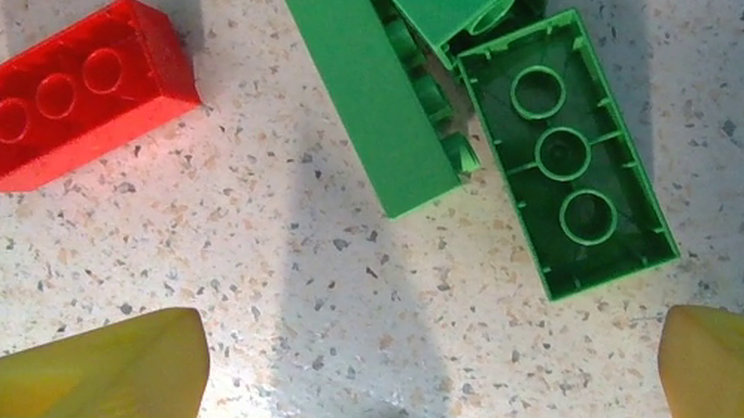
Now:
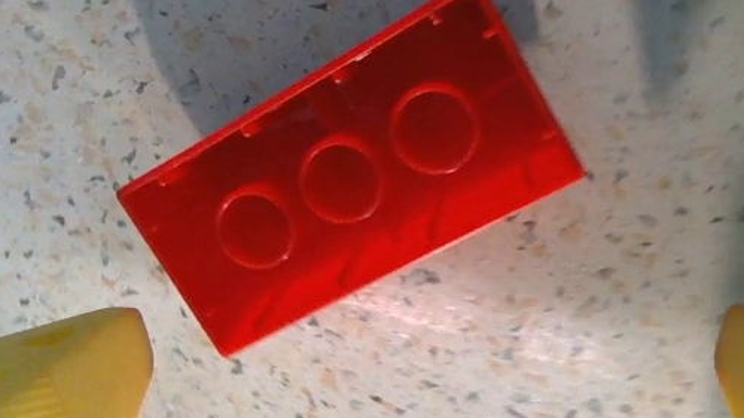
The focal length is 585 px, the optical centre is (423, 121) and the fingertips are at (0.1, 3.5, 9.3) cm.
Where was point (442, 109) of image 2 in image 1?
[109, 61]
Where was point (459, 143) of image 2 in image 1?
[113, 79]
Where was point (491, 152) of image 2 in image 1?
[127, 84]
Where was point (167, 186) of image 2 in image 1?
out of view
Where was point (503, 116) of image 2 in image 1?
[136, 67]
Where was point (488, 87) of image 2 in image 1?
[129, 50]
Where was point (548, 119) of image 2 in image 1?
[151, 66]
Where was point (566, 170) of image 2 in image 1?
[157, 95]
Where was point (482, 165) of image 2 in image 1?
[122, 91]
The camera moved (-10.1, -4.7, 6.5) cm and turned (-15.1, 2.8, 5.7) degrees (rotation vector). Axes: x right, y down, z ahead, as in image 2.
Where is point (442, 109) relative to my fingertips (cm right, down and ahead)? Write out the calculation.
Same point in image 1: (109, 61)
Lens distortion: small
Without the rotation = (109, 61) rotated by (15.1, -2.8, -5.7) degrees = (38, -70)
Disparity in x = 38 - 442 = -404 px
Pixels from centre = 38 - 423 = -385 px
Depth = (focal length · move right - pixels from centre · move ahead) / disparity = (585 · (-10.1) - (-385) · 6.5) / (-404) = (-5908.5 - (-2502.5)) / (-404) = -3406 / (-404) = 8.4 cm
Right of the camera = (x - centre x) · depth / focal length = (442 - 423) · 8.4 / 585 = 0.3 cm
Down from the camera = (y - centre y) · depth / focal length = (109 - 121) · 8.4 / 585 = -0.2 cm
From the fingertips = (right, down, depth) - fingertips = (0.3, -0.2, 8.4) - (0.1, 3.5, 9.3) = (0.2, -3.7, -0.9) cm
Between the fingers? no
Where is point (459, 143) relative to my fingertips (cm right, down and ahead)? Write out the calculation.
Same point in image 1: (113, 79)
Lens distortion: small
Without the rotation = (113, 79) rotated by (15.1, -2.8, -5.7) degrees = (48, -50)
Disparity in x = 48 - 459 = -411 px
Pixels from centre = 48 - 423 = -375 px
Depth = (focal length · move right - pixels from centre · move ahead) / disparity = (585 · (-10.1) - (-375) · 6.5) / (-411) = (-5908.5 - (-2437.5)) / (-411) = -3471 / (-411) = 8.4 cm
Right of the camera = (x - centre x) · depth / focal length = (459 - 423) · 8.4 / 585 = 0.5 cm
Down from the camera = (y - centre y) · depth / focal length = (143 - 121) · 8.4 / 585 = 0.3 cm
From the fingertips = (right, down, depth) - fingertips = (0.5, 0.3, 8.4) - (0.1, 3.5, 9.3) = (0.4, -3.2, -0.9) cm
Between the fingers? no
